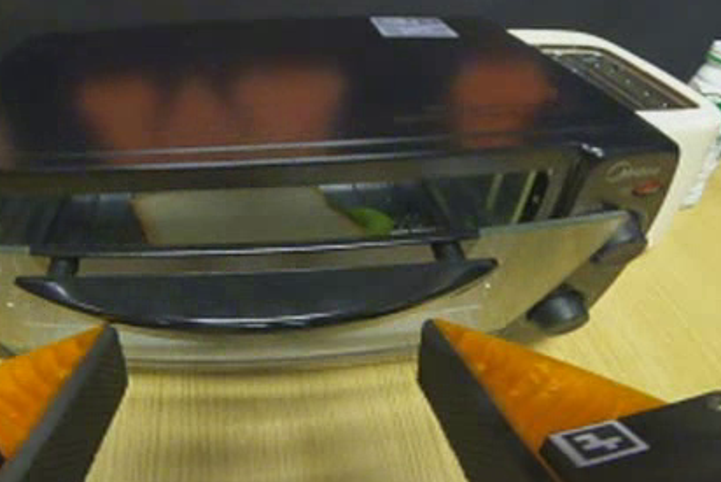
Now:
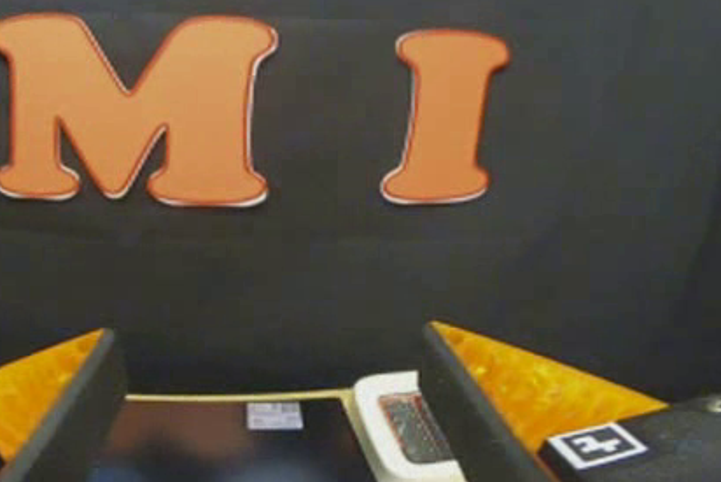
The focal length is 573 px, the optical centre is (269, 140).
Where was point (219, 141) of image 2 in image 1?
out of view
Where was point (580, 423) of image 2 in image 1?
on the gripper
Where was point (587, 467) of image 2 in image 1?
on the gripper
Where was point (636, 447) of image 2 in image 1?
on the gripper
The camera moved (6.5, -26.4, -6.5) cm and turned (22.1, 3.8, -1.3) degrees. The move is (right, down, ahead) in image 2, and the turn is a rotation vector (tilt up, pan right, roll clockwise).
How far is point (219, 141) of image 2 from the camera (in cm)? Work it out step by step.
In image 1: out of view, so can't triangulate
Depth ≈ 79.3 cm
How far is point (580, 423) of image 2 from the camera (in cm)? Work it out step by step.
In image 1: it moves with the camera, so can't triangulate
Depth ≈ 8.5 cm
